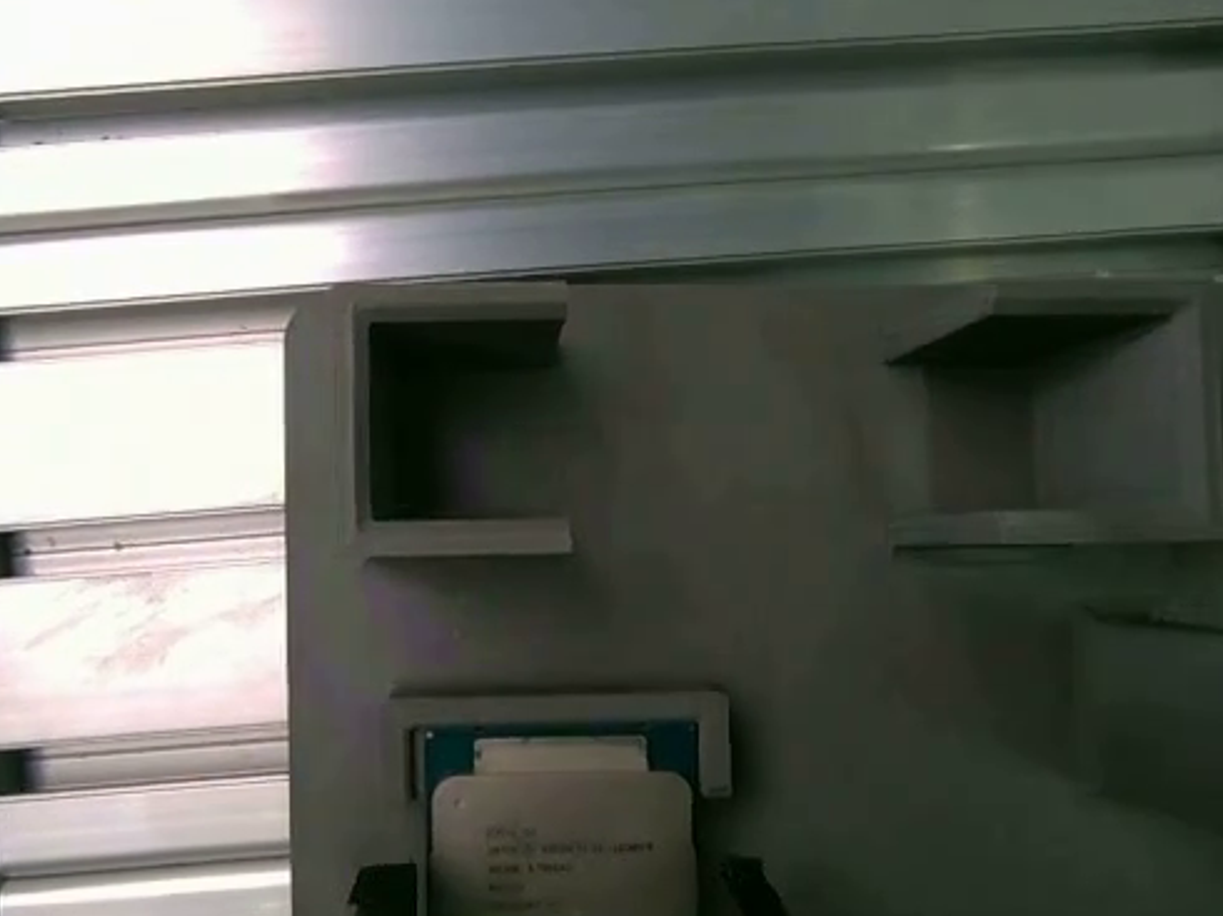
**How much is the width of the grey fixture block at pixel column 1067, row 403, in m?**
0.047

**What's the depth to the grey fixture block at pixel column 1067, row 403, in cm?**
16.7

